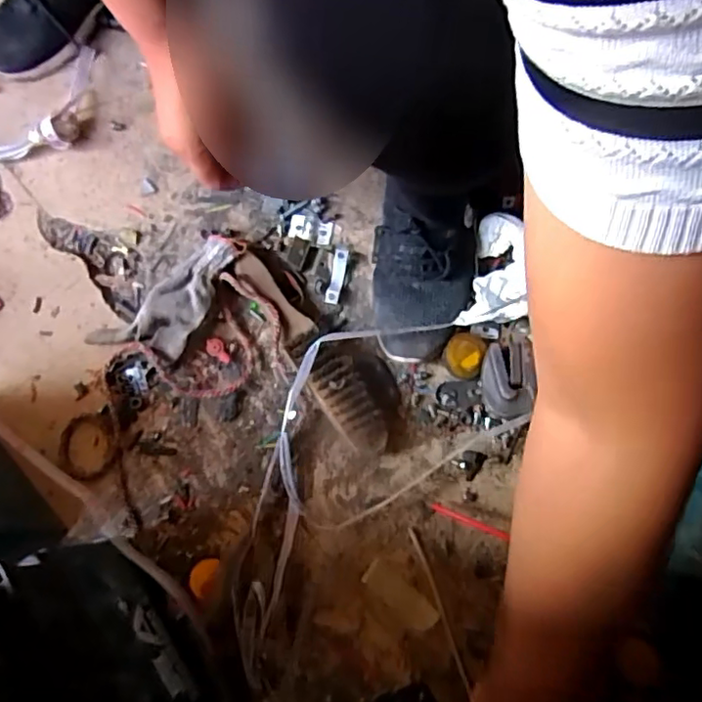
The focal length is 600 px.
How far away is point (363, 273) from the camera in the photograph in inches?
24.31

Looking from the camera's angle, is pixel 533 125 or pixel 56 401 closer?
pixel 533 125

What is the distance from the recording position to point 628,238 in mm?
195

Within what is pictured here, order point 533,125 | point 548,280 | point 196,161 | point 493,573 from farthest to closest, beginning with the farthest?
point 493,573 > point 196,161 > point 548,280 > point 533,125

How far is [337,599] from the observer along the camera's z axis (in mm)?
538

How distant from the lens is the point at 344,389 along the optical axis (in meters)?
0.55

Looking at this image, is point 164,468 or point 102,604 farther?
point 164,468

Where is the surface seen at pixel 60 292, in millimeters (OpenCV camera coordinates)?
(-302, -60, 624)

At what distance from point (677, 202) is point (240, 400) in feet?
1.52

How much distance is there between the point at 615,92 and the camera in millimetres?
164

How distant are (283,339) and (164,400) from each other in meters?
0.13

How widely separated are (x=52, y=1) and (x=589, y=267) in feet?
2.28

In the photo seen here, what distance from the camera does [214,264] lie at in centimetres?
58.9

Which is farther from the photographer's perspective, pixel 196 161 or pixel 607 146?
pixel 196 161

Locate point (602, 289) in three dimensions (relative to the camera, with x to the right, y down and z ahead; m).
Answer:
(0.099, -0.024, 0.237)

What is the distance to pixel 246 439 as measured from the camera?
0.58m

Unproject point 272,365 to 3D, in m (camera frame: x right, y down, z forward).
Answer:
(-0.078, 0.014, 0.594)

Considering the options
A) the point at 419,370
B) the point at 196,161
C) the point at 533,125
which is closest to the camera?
the point at 533,125

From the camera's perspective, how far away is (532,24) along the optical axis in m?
0.17

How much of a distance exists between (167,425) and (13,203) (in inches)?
12.27

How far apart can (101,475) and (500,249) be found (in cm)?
44.1

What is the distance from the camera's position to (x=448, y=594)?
0.54 metres

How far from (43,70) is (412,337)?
52.9cm
